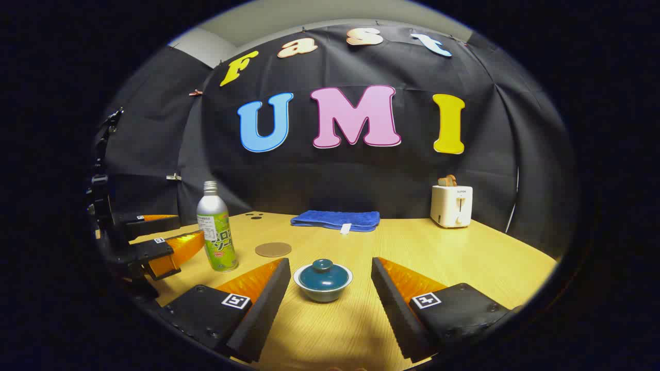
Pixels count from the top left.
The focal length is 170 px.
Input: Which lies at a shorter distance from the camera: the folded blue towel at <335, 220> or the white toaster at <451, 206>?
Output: The white toaster.
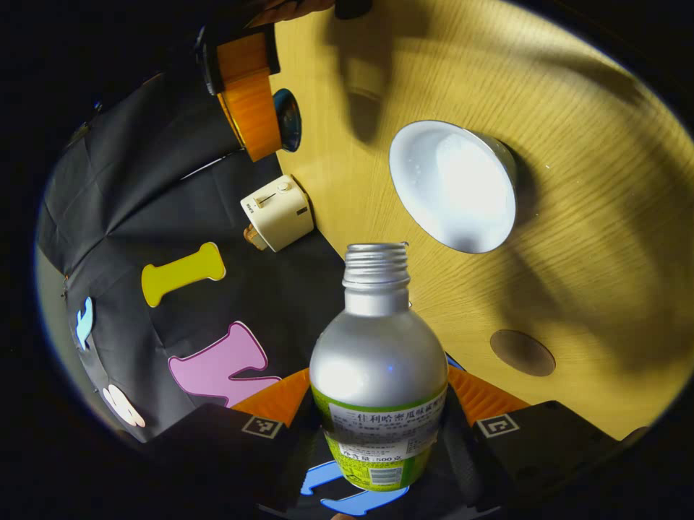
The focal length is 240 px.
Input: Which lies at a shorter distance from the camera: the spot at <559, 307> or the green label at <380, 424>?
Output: The green label at <380, 424>.
